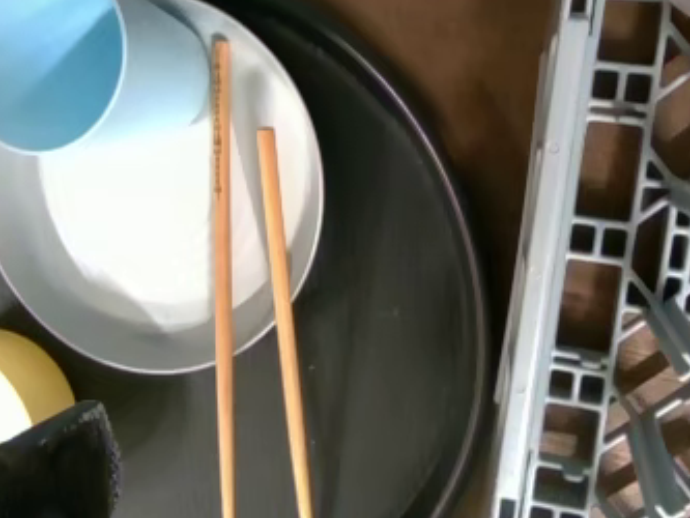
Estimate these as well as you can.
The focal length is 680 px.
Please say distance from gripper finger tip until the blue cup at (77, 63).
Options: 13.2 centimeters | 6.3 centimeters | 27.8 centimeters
27.8 centimeters
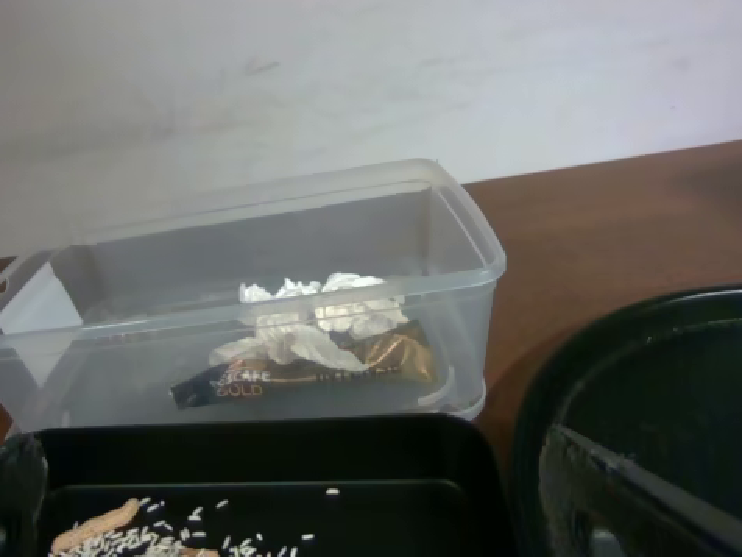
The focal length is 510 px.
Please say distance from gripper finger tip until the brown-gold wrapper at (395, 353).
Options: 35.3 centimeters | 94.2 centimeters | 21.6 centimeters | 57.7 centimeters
21.6 centimeters
